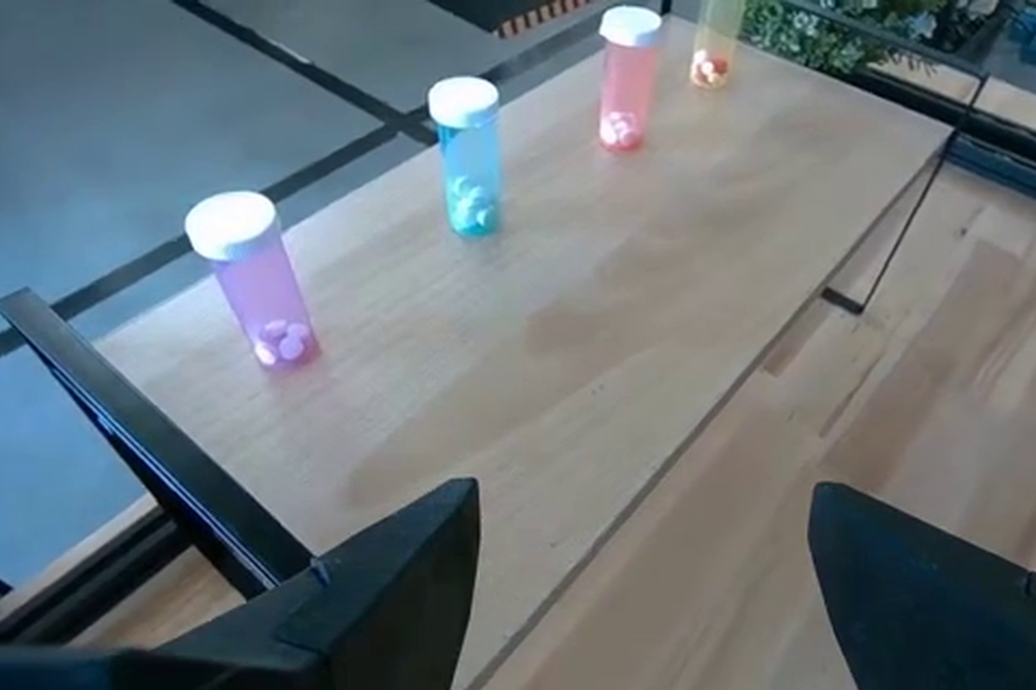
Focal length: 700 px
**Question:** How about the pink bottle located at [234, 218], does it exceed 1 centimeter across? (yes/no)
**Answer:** Yes

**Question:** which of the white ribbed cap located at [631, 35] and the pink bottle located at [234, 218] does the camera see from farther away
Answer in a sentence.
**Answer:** When the white ribbed cap located at [631, 35] and the pink bottle located at [234, 218] are compared by camera distance, the farther is the white ribbed cap.

